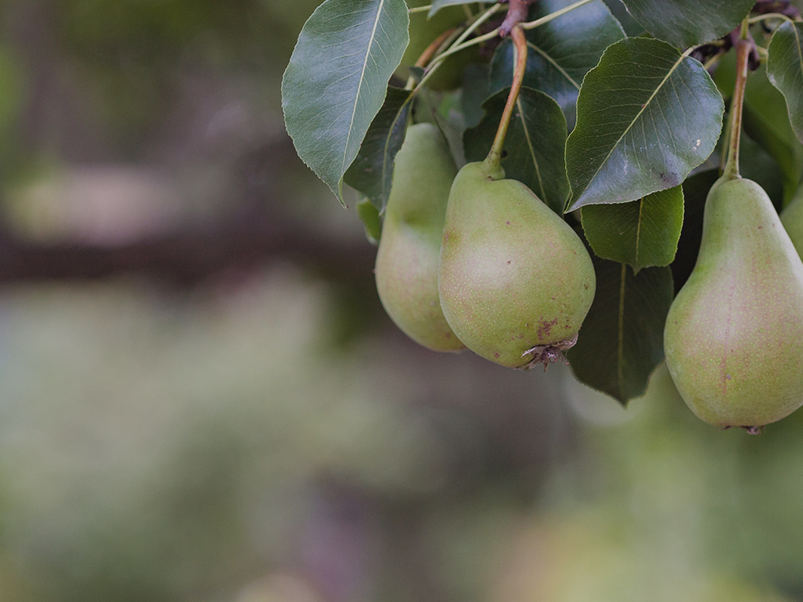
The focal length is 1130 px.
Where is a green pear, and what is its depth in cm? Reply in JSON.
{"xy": [746, 316], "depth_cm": 38.4}
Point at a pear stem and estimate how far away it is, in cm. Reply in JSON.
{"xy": [736, 108], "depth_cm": 39.7}
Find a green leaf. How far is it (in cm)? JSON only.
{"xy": [340, 77], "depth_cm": 38.9}
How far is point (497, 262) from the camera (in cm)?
38.2
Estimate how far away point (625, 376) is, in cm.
46.9
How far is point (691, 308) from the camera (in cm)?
39.8
